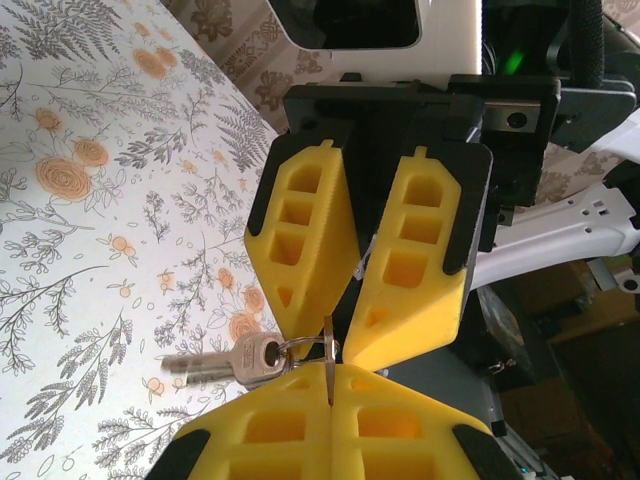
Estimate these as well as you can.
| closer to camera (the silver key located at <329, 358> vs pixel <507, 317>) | The silver key located at <329, 358>. |
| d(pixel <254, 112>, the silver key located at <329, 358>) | 563 mm. |
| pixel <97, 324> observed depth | 274 mm. |
